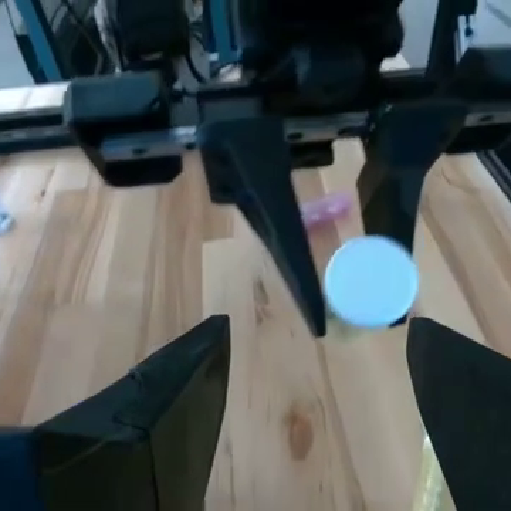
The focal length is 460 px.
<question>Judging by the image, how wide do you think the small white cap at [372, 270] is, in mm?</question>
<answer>28 mm.</answer>
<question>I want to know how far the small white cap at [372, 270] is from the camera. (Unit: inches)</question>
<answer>5.5 in.</answer>
